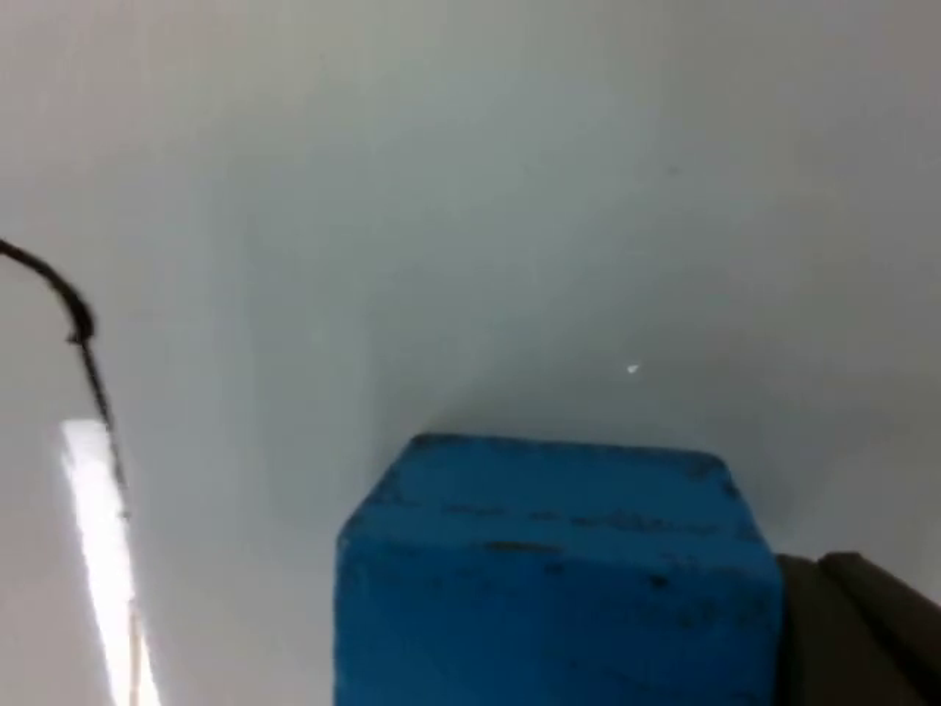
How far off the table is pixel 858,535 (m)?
0.000 meters
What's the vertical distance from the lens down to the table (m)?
0.142 meters
